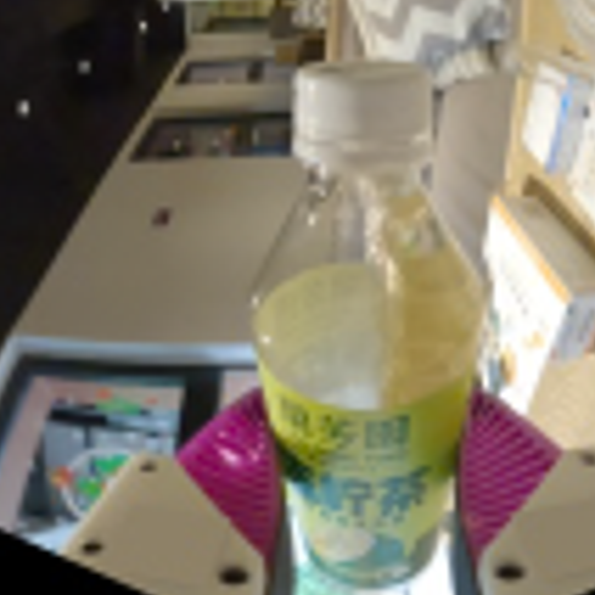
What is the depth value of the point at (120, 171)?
~351.2 centimeters
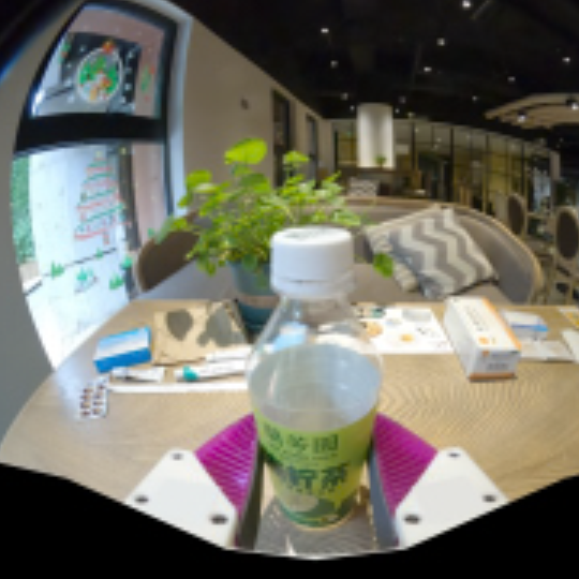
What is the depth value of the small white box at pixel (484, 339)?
~29.6 centimeters
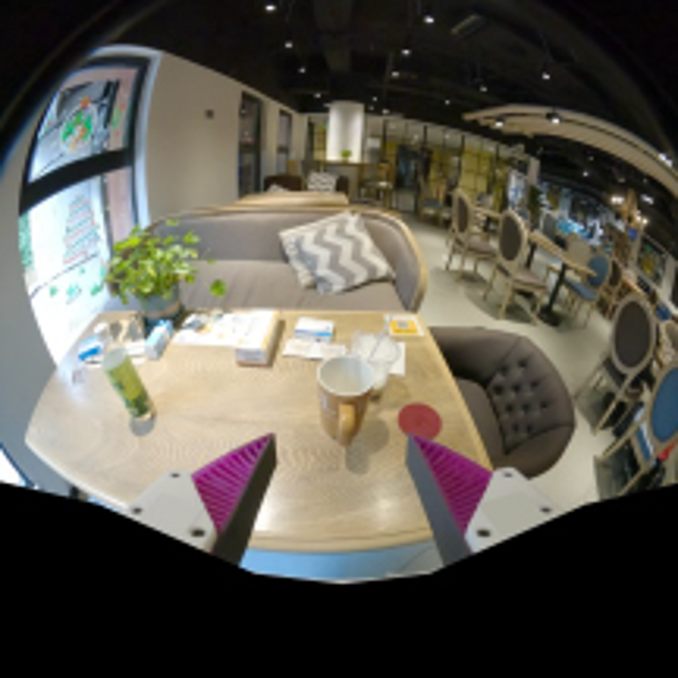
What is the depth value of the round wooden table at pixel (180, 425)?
~45.0 centimeters
